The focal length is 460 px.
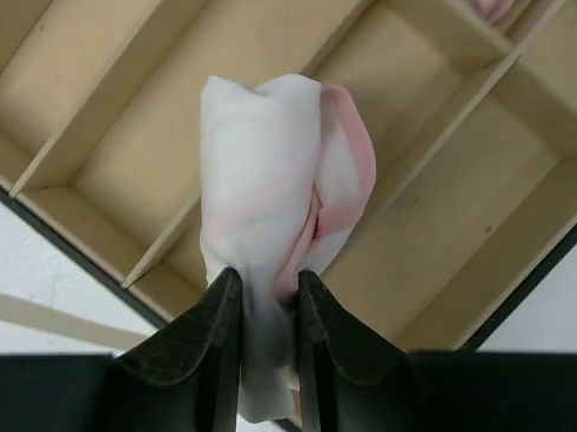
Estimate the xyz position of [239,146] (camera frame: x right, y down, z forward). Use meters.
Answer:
(-0.014, -0.020, 0.132)

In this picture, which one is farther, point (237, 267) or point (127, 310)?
point (127, 310)

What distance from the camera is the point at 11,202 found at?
0.18 m

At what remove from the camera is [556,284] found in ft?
0.74

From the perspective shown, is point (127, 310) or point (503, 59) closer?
point (503, 59)

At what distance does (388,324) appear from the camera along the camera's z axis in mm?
223

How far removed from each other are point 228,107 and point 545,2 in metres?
0.13

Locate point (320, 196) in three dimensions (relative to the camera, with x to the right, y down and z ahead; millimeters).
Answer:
(9, -6, 140)

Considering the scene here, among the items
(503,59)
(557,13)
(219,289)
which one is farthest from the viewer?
(557,13)

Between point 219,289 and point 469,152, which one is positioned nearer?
point 219,289

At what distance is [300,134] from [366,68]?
9.4 centimetres

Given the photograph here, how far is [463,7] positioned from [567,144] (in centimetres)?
7.8

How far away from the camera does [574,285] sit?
22.5 centimetres

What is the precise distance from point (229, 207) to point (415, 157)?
0.289 ft

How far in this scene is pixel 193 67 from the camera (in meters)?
0.21

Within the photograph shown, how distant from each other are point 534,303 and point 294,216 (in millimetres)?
157

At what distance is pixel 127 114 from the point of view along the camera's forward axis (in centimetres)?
21.3

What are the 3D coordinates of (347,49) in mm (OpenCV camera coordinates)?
(26, -75, 209)

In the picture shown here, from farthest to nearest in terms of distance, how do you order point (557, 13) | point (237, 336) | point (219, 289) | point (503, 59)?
point (557, 13) > point (503, 59) > point (219, 289) > point (237, 336)

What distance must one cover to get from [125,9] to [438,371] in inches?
8.79

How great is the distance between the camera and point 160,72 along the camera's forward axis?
21.1 centimetres

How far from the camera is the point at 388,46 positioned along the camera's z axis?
209 millimetres

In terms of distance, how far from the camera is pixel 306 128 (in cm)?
13.5
